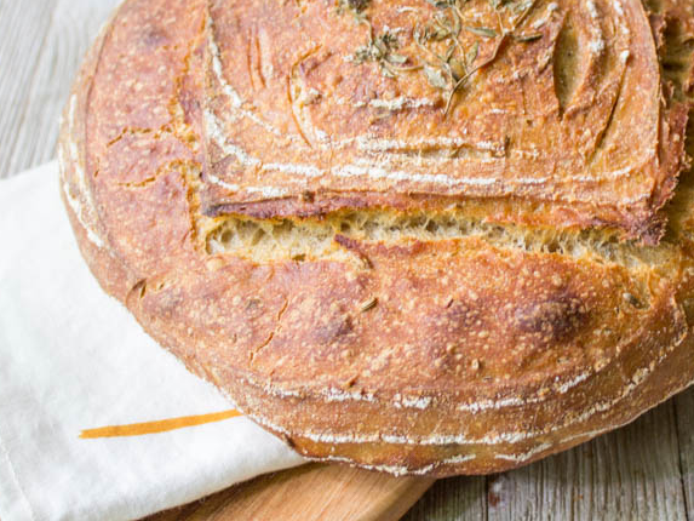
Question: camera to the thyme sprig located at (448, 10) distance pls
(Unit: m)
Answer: Roughly 0.480 meters from the viewpoint.

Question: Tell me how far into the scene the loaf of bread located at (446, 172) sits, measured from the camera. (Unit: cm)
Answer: 46.3 centimeters from the camera.

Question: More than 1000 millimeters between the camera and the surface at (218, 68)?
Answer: No.

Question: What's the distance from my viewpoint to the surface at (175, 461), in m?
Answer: 0.484 meters, roughly.

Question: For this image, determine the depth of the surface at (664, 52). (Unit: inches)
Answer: Somewhere near 19.2 inches.

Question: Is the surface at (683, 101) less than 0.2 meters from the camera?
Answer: No.

